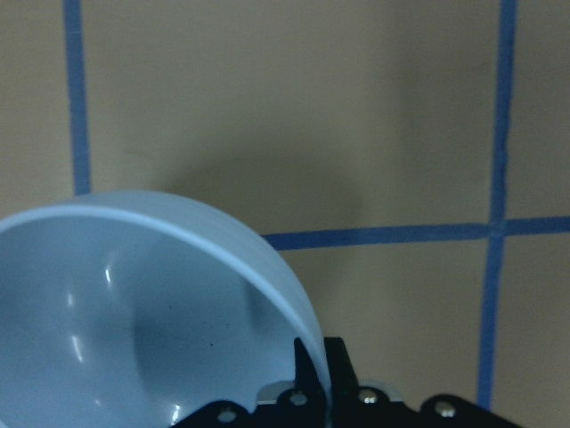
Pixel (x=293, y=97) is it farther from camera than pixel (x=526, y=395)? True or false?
false
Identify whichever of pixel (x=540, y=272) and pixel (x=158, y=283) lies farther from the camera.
Comparing how far pixel (x=540, y=272) and pixel (x=158, y=283) are from the camera, the farther is pixel (x=540, y=272).
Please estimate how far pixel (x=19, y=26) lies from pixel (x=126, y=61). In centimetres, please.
The distance of pixel (x=19, y=26) from pixel (x=126, y=61) is about 5.9 centimetres.
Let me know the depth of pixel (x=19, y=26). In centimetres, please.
Seen from the camera, pixel (x=19, y=26) lies at a depth of 21.7 centimetres.
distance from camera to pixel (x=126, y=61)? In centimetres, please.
The distance from the camera to pixel (x=126, y=61) is 22.0 centimetres.
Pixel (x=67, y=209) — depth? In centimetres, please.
From the lens, pixel (x=67, y=209) is about 14.6 centimetres away.
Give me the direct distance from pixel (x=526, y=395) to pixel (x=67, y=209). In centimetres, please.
Between pixel (x=526, y=395) and pixel (x=67, y=209), the distance is 27.5 centimetres.
